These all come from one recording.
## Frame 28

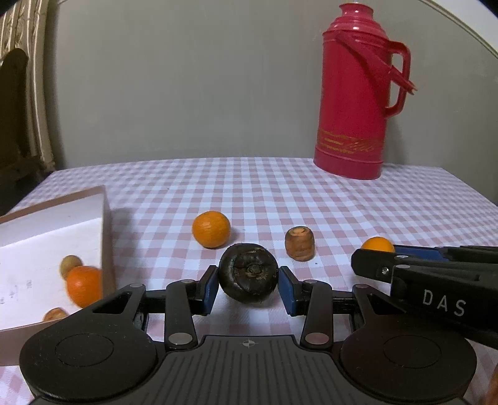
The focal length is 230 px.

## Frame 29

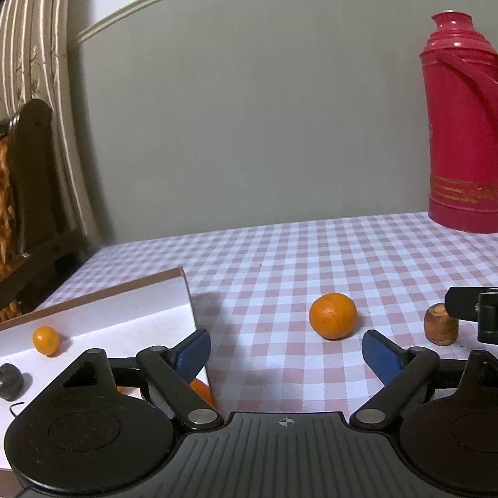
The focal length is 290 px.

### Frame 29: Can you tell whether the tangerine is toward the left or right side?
Right.

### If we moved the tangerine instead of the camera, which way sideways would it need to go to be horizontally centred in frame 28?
Left.

